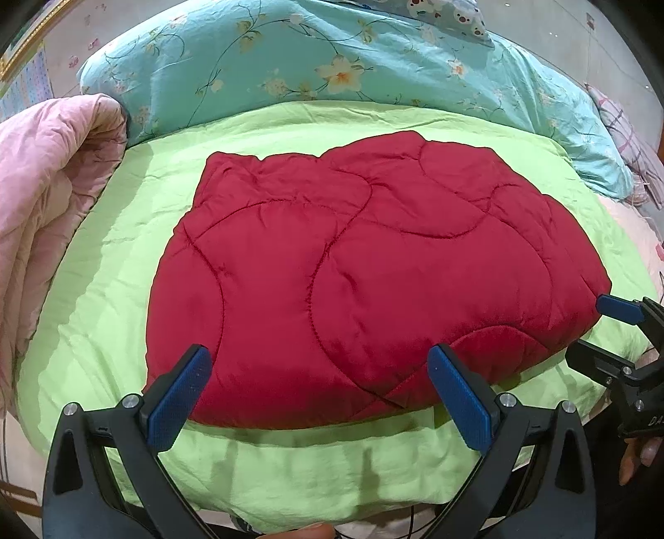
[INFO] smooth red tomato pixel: not in this picture
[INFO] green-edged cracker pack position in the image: not found
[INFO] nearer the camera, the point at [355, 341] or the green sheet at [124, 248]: the point at [355, 341]
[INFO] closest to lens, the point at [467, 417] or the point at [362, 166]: the point at [467, 417]
